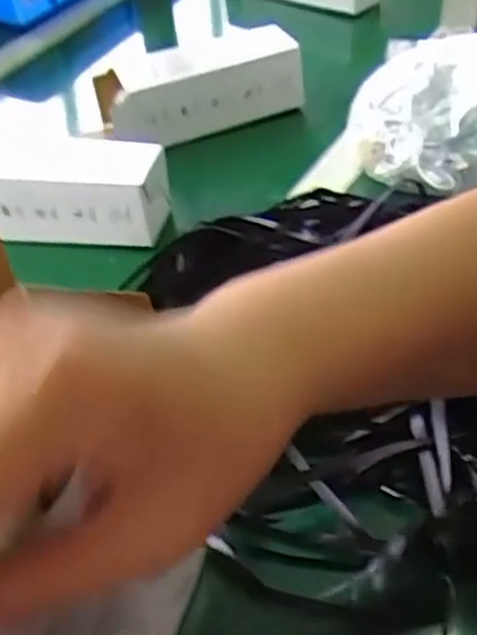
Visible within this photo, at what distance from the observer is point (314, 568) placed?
407mm

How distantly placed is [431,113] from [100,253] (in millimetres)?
311

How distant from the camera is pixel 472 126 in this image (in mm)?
607

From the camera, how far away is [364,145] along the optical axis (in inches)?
25.71

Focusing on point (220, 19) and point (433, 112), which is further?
point (220, 19)

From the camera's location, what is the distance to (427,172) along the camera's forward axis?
2.058 ft

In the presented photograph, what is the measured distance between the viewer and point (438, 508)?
1.357ft

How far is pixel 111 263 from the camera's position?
25.14 inches

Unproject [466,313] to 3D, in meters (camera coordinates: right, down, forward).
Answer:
(0.089, -0.001, 0.289)

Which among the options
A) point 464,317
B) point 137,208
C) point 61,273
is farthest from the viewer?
point 61,273

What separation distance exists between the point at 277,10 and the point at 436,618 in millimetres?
823

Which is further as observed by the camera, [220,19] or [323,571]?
[220,19]

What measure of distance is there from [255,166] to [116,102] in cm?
14.6

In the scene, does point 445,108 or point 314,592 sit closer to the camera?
point 314,592

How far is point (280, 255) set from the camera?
585mm

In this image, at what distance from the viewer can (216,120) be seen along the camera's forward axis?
2.450 ft

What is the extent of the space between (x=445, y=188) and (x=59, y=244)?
330mm

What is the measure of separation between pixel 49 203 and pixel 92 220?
0.039m

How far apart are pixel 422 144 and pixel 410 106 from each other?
34 millimetres

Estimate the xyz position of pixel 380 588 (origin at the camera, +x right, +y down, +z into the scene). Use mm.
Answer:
(76, 146, 381)

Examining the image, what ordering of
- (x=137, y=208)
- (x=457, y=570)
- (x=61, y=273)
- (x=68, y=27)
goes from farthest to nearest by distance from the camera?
1. (x=68, y=27)
2. (x=61, y=273)
3. (x=137, y=208)
4. (x=457, y=570)

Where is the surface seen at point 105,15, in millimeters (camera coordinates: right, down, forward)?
(-176, -396, 1017)

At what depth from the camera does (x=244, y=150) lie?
0.741m
